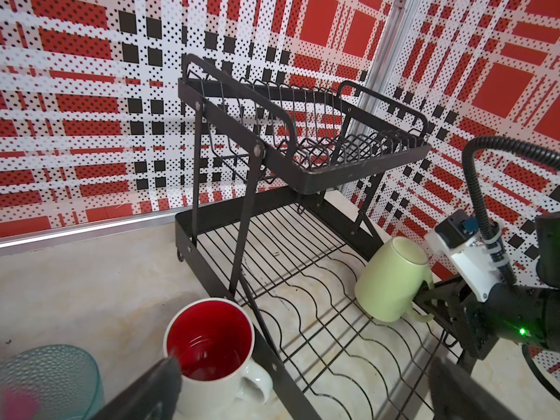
If only the pale-green mug at (396,273) can be moved, which way, right or left, should it go in the camera image to line up with the gripper?
Answer: Left
Going straight to the pale-green mug at (396,273) from the white red-lined mug at (210,332), does the wrist move toward the image's left or right side?
Answer: Right
